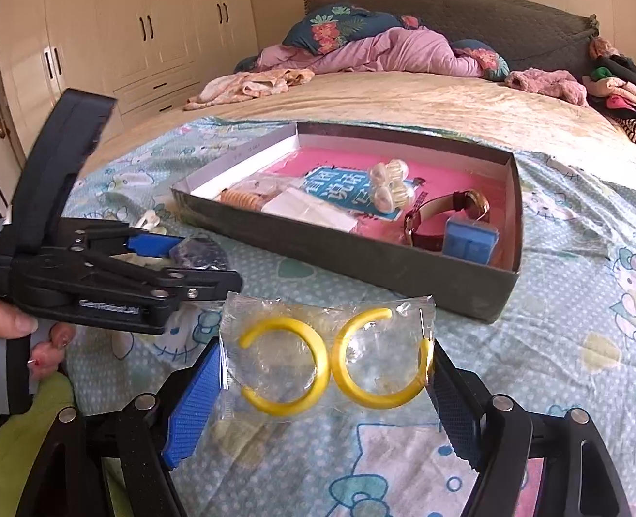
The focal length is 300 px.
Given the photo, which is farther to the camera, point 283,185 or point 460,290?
point 283,185

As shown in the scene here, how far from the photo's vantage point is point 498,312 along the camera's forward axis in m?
0.151

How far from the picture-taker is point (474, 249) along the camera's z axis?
148mm

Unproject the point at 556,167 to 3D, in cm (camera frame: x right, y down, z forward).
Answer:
(34.3, -13.4, 31.0)

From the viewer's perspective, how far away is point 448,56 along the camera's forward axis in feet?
3.610

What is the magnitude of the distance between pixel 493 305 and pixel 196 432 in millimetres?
161

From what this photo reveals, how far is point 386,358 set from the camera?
99 millimetres

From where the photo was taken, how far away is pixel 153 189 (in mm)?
385

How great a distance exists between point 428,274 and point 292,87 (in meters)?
1.123

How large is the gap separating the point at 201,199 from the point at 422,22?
1.979 m

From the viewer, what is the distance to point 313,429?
13.3 centimetres

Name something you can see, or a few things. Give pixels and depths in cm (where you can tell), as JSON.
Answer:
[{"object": "bed", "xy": [391, 95]}, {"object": "box", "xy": [374, 257], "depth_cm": 17.6}]

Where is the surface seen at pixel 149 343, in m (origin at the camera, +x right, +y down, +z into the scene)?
(-0.121, 0.060, 0.183)

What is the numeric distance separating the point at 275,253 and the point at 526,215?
0.781 ft

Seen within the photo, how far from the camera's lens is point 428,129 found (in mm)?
425

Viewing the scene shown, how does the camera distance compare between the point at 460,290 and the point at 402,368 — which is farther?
the point at 460,290

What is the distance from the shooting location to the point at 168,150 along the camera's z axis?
525 mm

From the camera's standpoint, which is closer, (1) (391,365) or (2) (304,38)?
(1) (391,365)
